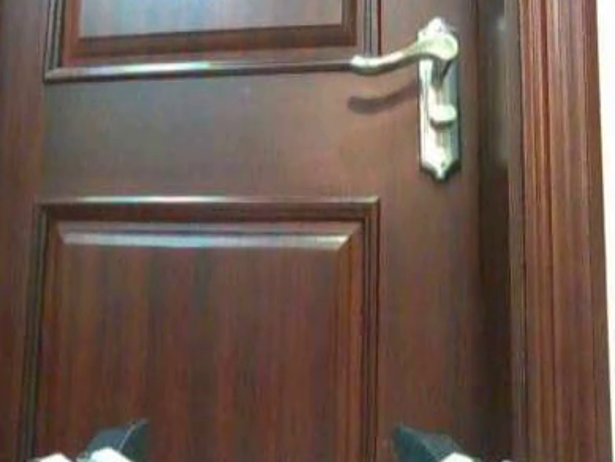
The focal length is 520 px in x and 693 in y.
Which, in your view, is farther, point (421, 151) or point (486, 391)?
point (421, 151)

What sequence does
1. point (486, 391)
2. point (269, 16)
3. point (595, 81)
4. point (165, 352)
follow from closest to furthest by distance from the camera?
point (595, 81)
point (486, 391)
point (165, 352)
point (269, 16)

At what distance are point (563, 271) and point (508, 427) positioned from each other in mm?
119

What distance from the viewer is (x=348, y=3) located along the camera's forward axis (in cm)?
66.3

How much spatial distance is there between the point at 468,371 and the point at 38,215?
54.9 cm

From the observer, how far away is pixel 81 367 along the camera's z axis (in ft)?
2.006

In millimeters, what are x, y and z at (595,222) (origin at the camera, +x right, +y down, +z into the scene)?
(253, -5, 490)

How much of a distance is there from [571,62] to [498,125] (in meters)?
0.075

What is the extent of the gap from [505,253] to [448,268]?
8.6 cm

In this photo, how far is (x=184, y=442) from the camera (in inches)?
23.42

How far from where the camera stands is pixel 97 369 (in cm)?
61.1

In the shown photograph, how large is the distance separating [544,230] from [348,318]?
0.214 meters

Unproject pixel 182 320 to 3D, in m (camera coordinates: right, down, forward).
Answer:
(-0.154, 0.082, 0.615)

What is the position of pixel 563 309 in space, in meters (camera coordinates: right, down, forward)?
(0.226, 0.053, 0.485)

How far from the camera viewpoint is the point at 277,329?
60.8cm

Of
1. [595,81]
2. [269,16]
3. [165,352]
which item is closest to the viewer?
[595,81]

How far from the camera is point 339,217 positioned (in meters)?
0.623

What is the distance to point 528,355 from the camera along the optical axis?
0.488 meters

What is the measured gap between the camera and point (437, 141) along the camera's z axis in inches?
24.51

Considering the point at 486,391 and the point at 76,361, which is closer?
the point at 486,391

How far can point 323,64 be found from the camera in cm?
65.3

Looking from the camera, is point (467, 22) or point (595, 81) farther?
point (467, 22)

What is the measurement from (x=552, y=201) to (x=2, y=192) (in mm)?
648
